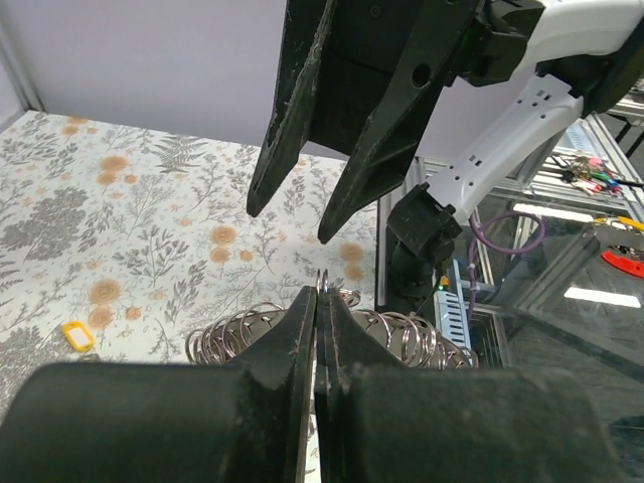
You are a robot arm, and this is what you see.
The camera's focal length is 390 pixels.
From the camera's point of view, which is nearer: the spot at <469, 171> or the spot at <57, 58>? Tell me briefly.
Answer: The spot at <469, 171> is the nearer one.
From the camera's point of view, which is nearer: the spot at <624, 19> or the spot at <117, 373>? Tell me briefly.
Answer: The spot at <117, 373> is the nearer one.
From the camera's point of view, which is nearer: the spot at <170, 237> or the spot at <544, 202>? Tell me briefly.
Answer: The spot at <170, 237> is the nearer one.
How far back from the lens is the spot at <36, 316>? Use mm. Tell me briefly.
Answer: About 486 millimetres from the camera.
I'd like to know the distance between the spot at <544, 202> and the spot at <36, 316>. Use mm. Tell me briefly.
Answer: About 866 millimetres.
